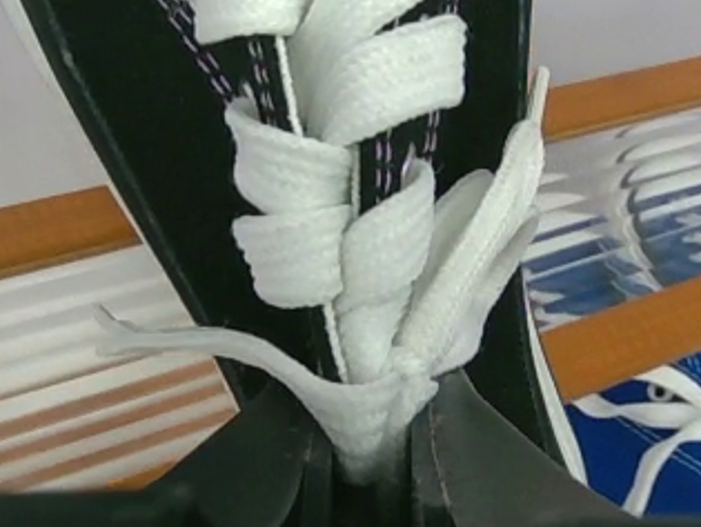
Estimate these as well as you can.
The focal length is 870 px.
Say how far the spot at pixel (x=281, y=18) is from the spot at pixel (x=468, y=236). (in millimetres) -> ~37 mm
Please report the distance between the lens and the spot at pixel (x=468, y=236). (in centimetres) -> ~11.4 cm
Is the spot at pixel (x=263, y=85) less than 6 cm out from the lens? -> no
